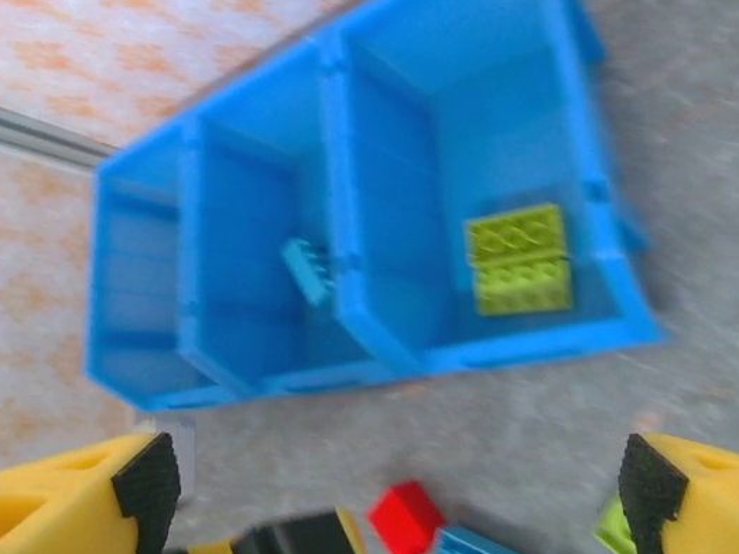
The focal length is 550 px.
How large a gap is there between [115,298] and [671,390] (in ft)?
1.518

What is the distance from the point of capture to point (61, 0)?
0.474 m

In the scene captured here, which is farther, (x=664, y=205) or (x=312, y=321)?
(x=312, y=321)

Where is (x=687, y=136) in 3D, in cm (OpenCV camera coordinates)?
(19.6, -8.7, 32.6)

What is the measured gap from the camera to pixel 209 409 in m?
0.563

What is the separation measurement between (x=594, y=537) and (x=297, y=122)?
376mm

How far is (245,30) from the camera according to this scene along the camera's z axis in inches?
20.35

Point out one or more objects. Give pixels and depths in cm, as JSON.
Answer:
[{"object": "binned blue brick", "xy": [308, 266], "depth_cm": 45.1}]

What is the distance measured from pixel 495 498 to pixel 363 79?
0.966ft

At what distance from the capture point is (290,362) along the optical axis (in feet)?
1.543

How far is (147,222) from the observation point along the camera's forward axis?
0.565 metres

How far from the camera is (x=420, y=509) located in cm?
38.4

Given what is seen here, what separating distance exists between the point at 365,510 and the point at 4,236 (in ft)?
1.696

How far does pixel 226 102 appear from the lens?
1.435 feet

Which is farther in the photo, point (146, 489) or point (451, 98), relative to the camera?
point (451, 98)

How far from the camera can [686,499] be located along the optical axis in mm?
74

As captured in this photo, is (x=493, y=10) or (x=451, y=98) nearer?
(x=493, y=10)

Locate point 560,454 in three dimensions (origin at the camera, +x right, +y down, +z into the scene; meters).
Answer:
(0.121, 0.112, 0.349)
